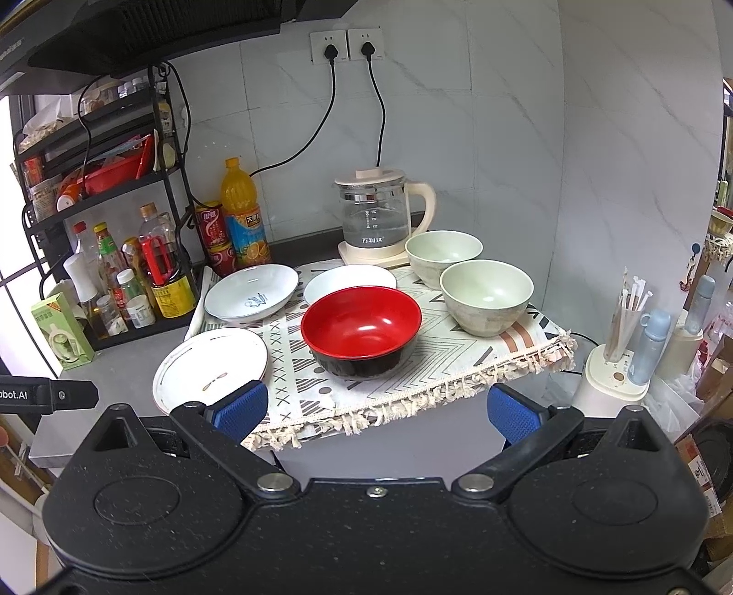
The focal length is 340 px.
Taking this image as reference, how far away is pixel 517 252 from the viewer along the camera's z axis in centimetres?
110.3

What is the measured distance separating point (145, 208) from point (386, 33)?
66.4 centimetres

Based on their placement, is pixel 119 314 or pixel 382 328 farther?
pixel 119 314

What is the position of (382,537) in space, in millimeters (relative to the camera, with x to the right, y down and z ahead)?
(1, 36, 44)

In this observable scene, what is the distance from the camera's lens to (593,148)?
2.717 feet

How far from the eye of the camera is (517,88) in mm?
794

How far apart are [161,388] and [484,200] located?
93.8 centimetres

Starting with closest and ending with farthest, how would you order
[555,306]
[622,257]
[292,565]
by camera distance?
[292,565] < [622,257] < [555,306]

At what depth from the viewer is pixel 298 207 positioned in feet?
2.60

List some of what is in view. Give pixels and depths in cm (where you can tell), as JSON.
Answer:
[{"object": "orange drink bottle", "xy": [240, 211], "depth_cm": 66.6}, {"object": "smaller white dish", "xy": [349, 279]}, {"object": "red-and-black bowl", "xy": [362, 327], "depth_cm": 52.0}, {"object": "flat flowered plate", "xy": [209, 369], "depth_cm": 49.4}, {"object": "black rack", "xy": [110, 334], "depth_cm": 57.4}, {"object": "patterned cloth", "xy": [439, 362], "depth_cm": 48.2}]

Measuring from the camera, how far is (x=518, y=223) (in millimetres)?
1042

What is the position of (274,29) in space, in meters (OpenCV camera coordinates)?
(-0.213, -0.569, 0.515)

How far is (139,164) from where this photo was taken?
0.48 m

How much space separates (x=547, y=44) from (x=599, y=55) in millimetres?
174

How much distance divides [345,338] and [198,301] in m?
0.32

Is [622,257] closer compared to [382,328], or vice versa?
[382,328]

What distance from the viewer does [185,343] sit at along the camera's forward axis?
1.689ft

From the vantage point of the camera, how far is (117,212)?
24.32 inches
